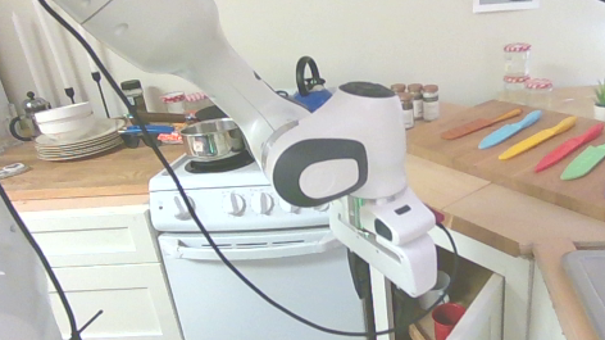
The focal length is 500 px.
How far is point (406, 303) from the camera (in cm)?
70.0
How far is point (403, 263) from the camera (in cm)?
63.5
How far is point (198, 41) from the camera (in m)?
0.466
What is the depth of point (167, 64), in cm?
46.7
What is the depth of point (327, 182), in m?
0.567
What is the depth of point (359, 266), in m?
0.756
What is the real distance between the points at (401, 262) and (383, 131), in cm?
17.0
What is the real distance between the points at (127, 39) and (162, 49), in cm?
2.8
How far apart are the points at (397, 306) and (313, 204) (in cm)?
21.4
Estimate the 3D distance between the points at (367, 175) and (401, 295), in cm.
19.0
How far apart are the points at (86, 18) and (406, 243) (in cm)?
40.4
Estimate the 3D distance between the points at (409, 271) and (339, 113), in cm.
21.2
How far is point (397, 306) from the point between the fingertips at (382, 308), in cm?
7.0
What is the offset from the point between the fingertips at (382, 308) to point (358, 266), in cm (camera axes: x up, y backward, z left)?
6.5, 0.5, 3.7
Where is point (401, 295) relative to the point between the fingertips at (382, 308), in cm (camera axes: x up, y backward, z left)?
3.9, 7.9, -2.4
